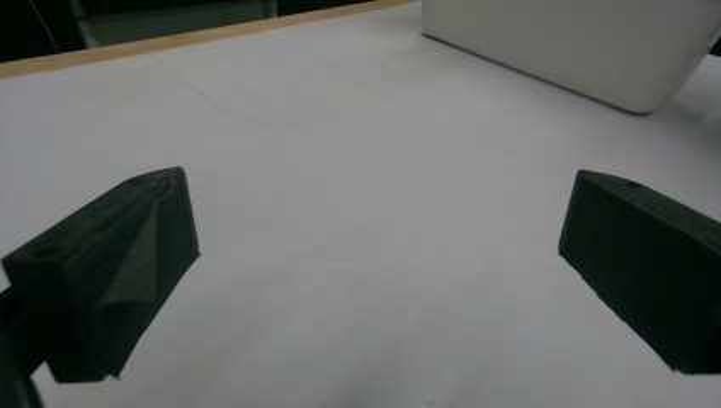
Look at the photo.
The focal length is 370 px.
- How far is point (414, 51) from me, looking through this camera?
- Maybe 40.7 cm.
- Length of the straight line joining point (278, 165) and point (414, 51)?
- About 25.2 cm, straight-line.
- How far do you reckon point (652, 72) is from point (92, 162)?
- ~40.9 cm
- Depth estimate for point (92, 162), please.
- Depth: 22.4 cm.
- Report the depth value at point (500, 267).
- Estimated at 18.2 cm.
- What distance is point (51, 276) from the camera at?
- It's roughly 5.1 cm from the lens.
